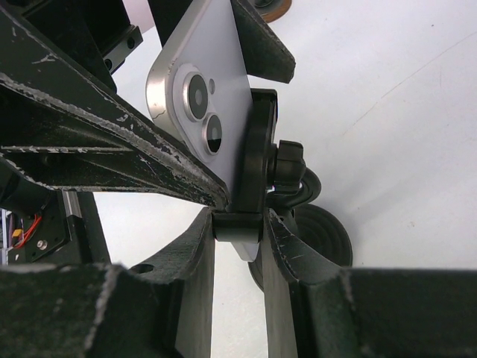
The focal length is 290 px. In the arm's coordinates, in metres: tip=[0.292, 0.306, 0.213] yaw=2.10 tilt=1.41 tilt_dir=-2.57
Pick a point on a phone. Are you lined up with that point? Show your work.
Phone: at (197, 87)
Going straight down, the gripper lands at: (239, 214)
Error right in the image ~ 0.008 m (measured in the arm's xy plane; from this camera angle, the point appears left of the landing spot)
Error up in the image ~ 0.015 m
Image right, in the arm's axes = (cos(yaw), sin(yaw)) = (cos(2.10), sin(2.10)) = (-0.505, 0.863)
Image up, in the arm's axes = (-sin(yaw), cos(yaw)) = (-0.863, -0.505)
Move = error right * image right + error up * image up = 0.008 * (-0.505, 0.863) + 0.015 * (-0.863, -0.505) = (-0.017, -0.001) m
Target = tip + move = (0.292, 0.306) + (-0.017, -0.001) = (0.275, 0.305) m
Length of the move = sqrt((-0.017)**2 + (-0.001)**2) = 0.017 m
Lined up (within 0.02 m)? 0.017 < 0.02, so yes
